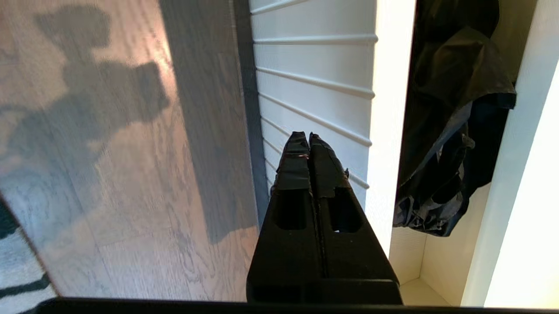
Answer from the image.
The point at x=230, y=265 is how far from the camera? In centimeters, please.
64.3 cm
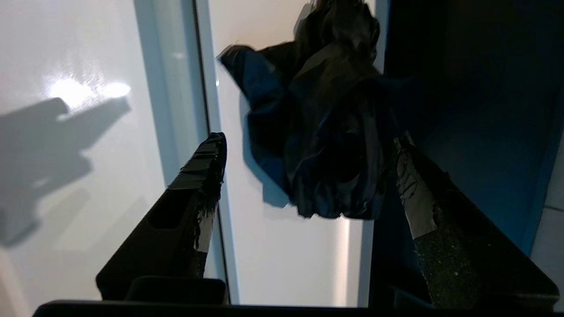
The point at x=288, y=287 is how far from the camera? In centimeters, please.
35.7 cm
